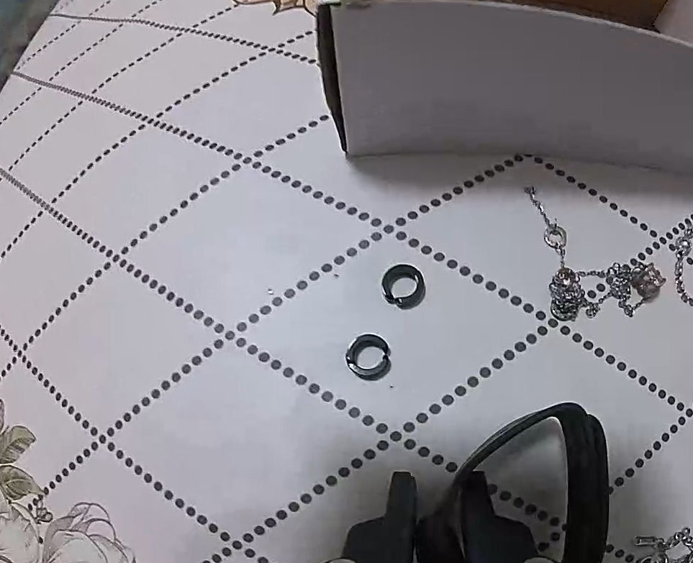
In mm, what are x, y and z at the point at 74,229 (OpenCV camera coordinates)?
(-122, -29, 170)

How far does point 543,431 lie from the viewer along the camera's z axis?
12.2cm

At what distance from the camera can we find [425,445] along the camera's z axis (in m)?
0.125

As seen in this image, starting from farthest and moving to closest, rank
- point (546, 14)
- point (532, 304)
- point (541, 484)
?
point (532, 304)
point (541, 484)
point (546, 14)

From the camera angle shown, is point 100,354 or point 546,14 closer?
point 546,14

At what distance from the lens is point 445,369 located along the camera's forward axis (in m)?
0.132

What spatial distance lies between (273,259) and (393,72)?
2.85 inches

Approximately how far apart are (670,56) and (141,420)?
205mm

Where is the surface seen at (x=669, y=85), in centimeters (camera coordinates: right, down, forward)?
(9.7, -7.1, 10.5)

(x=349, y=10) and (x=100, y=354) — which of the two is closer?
(x=349, y=10)

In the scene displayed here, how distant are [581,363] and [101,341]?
0.565 ft

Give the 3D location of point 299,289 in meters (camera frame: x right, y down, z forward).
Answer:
(-0.015, 0.002, 0.146)

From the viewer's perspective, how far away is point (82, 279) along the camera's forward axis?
0.522 ft

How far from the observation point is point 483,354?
0.435 ft

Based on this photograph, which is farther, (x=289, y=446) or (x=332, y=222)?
(x=332, y=222)

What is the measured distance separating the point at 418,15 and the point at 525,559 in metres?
0.127

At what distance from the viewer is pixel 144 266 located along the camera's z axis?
6.17 inches

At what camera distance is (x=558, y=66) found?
0.359ft

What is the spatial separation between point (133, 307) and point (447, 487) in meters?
0.126

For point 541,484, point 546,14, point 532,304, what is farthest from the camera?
point 532,304

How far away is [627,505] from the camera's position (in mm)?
110

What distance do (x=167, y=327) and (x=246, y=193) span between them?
5.6cm

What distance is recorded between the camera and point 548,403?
4.92 inches
